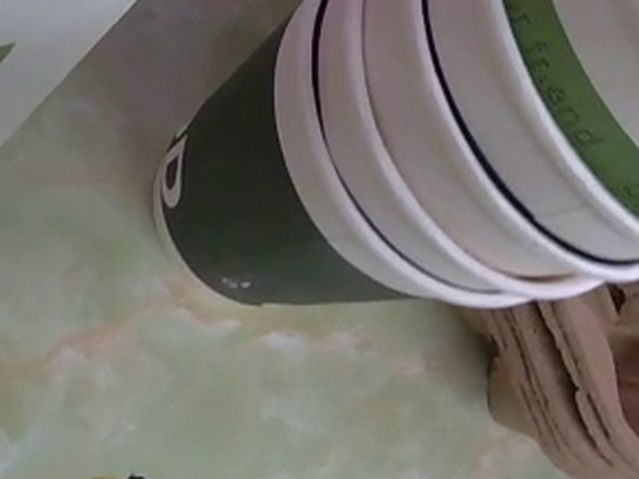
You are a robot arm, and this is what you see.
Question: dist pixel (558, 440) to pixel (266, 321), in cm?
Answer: ~9.7 cm.

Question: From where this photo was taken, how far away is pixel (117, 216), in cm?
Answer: ~25.7 cm.

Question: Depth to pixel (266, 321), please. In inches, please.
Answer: ~10.9 in.

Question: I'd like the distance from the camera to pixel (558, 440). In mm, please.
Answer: ~262 mm.

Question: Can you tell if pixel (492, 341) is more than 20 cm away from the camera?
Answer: Yes.

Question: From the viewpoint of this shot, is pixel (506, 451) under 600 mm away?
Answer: Yes.

